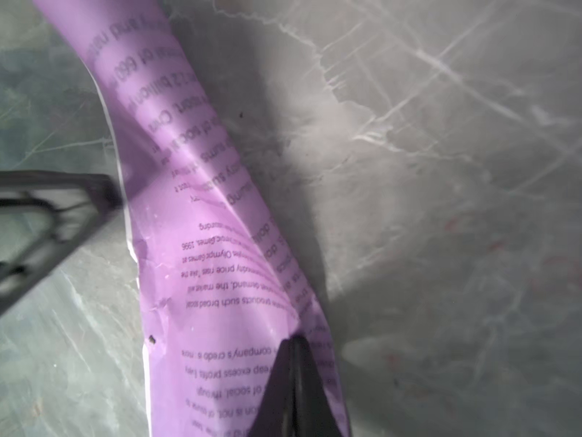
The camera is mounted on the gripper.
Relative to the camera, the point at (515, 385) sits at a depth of 7.1 cm.
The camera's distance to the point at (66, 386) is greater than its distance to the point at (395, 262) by 8.0 cm.
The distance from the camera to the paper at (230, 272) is 9.1 cm.
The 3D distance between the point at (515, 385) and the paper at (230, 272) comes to 9.2 cm.
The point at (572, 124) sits 6.2 cm from the camera.
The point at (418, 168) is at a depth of 7.5 cm.
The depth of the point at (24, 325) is 17.6 cm.
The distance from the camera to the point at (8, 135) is 16.5 cm.
